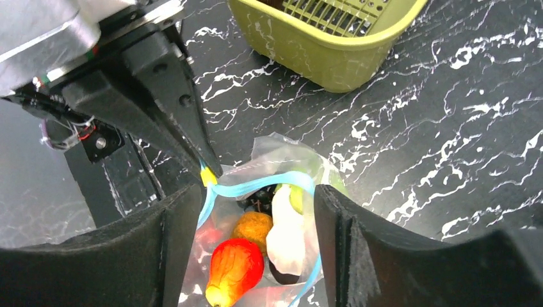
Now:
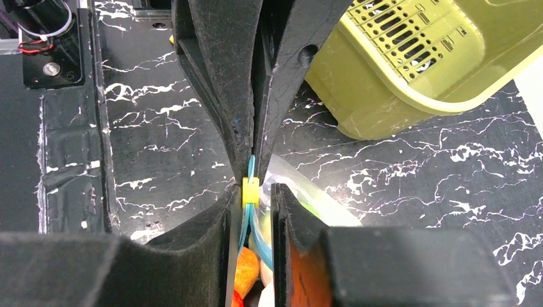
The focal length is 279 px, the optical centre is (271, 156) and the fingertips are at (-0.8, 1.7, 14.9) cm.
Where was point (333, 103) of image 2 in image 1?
[306, 72]
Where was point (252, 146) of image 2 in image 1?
[192, 158]
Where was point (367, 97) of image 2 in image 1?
[320, 58]
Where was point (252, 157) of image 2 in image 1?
[200, 162]
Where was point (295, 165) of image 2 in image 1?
[299, 137]
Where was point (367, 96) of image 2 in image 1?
[319, 58]
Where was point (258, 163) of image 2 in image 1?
[205, 162]
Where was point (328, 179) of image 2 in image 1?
[333, 137]
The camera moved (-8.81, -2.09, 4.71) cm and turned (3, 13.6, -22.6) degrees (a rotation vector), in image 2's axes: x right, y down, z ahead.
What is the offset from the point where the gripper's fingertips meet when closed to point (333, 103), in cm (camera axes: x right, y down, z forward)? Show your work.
Same point in image 1: (306, 72)
Lens distortion: small
With the camera's turn undone = (306, 72) rotated by (-3, -13.6, 22.6) degrees = (267, 95)
Disparity in x = 267 - 333 = -66 px
Pixels from centre = 267 - 271 = -4 px
Depth = (focal length · move right - pixels from centre · move ahead) / disparity = (279 · (-8.81) - (-4) · 4.71) / (-66) = (-2457.99 - (-18.84)) / (-66) = -2439.15 / (-66) = 37.0 cm
Right of the camera = (x - centre x) · depth / focal length = (333 - 271) · 37.0 / 279 = 8.2 cm
Down from the camera = (y - centre y) · depth / focal length = (103 - 156) · 37.0 / 279 = -7.0 cm
From the fingertips = (right, down, depth) - fingertips = (8.2, -7.0, 37.0) - (-0.8, 1.7, 14.9) = (9.0, -8.7, 22.1) cm
Between the fingers? no
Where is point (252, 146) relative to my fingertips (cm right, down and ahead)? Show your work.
Same point in image 1: (192, 158)
Lens distortion: small
With the camera's turn undone = (192, 158) rotated by (-3, -13.6, 22.6) degrees = (119, 126)
Disparity in x = 119 - 252 = -133 px
Pixels from centre = 119 - 271 = -152 px
Depth = (focal length · move right - pixels from centre · move ahead) / disparity = (279 · (-8.81) - (-152) · 4.71) / (-133) = (-2457.99 - (-715.92)) / (-133) = -1742.07 / (-133) = 13.1 cm
Right of the camera = (x - centre x) · depth / focal length = (252 - 271) · 13.1 / 279 = -0.9 cm
Down from the camera = (y - centre y) · depth / focal length = (146 - 156) · 13.1 / 279 = -0.5 cm
From the fingertips = (right, down, depth) - fingertips = (-0.9, -0.5, 13.1) - (-0.8, 1.7, 14.9) = (-0.1, -2.2, -1.8) cm
Between the fingers? no
